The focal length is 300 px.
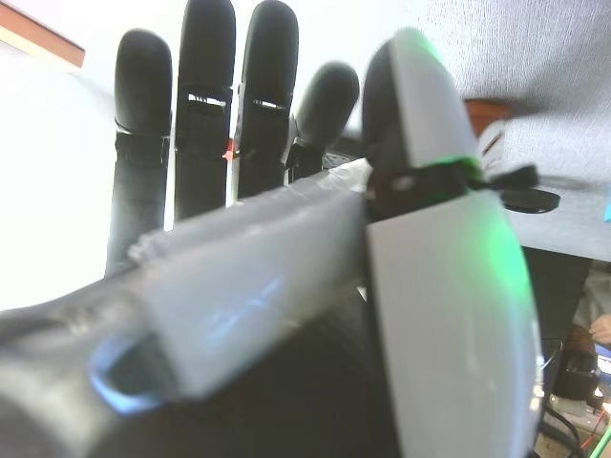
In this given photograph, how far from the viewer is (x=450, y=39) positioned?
128 mm

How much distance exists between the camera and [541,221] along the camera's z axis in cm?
37.6

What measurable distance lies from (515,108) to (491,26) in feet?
0.21

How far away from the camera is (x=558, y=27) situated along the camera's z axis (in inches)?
4.21

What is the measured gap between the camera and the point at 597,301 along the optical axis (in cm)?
92.1

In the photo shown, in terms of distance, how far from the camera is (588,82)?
0.13m

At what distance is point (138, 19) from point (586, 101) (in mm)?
246

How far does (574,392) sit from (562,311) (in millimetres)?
299

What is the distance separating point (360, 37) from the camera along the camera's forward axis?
5.62 inches

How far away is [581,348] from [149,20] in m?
1.32

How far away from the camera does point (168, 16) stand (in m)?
0.16

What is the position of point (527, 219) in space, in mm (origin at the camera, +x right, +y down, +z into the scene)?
(288, -23, 389)

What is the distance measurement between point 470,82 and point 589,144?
0.311 ft

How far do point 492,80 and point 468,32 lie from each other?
0.04m

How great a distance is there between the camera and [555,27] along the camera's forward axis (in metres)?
0.11

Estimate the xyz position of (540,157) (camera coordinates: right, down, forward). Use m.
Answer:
(0.166, -0.057, 0.210)

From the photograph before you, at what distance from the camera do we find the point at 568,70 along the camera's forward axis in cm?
12.6

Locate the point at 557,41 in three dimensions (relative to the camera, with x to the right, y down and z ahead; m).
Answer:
(0.098, -0.077, 0.113)
